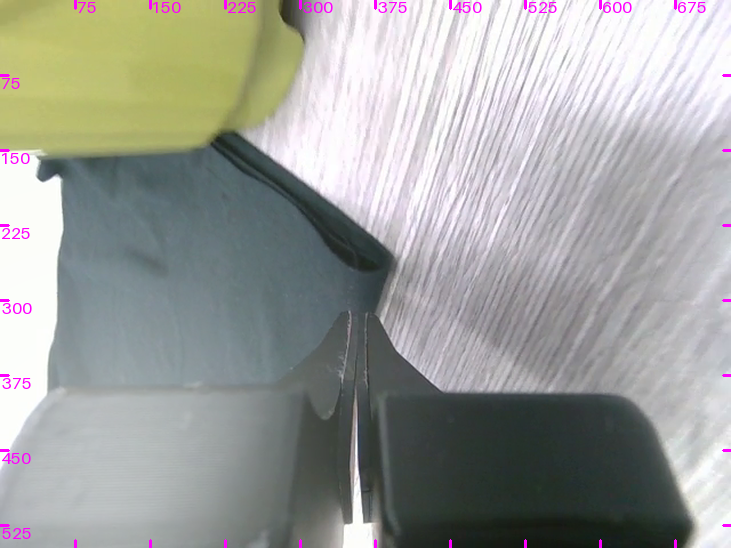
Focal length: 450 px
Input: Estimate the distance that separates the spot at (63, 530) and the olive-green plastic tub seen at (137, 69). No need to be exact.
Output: It comes to 14 cm.
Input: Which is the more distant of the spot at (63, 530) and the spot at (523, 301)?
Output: The spot at (523, 301) is deeper.
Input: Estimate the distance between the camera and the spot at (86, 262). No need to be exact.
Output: It's about 41 cm away.
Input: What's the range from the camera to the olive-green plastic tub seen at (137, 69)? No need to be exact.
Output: 13 cm or so.
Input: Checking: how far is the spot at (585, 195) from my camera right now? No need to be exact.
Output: About 12 cm from the camera.
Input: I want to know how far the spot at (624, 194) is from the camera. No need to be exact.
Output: It's 11 cm away.
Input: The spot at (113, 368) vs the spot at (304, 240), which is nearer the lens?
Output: It looks like the spot at (304, 240) is nearer.
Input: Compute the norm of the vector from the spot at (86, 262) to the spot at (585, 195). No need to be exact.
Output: 43 cm or so.
